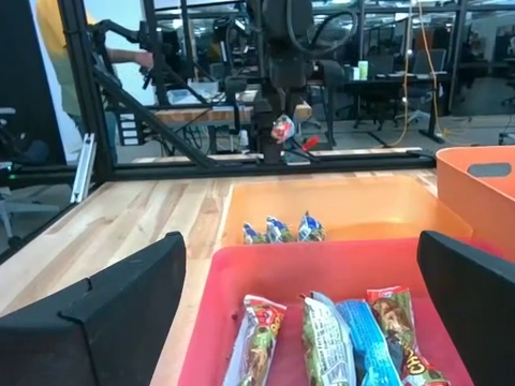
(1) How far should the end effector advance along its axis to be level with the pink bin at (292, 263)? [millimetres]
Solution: 190
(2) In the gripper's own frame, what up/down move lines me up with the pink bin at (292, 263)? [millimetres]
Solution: down: 121
